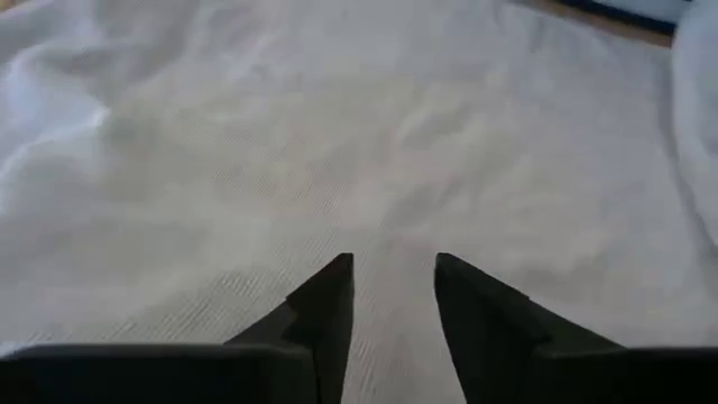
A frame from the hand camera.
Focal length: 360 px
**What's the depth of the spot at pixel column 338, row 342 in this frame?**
7.5 cm

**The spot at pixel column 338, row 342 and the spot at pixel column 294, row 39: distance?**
28.2 cm

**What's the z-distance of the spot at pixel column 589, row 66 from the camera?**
33.0 cm

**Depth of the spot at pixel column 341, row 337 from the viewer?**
8.0 cm

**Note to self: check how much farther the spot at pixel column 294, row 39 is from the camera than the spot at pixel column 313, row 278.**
21.2 cm

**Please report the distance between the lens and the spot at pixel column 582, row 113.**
29.7 cm

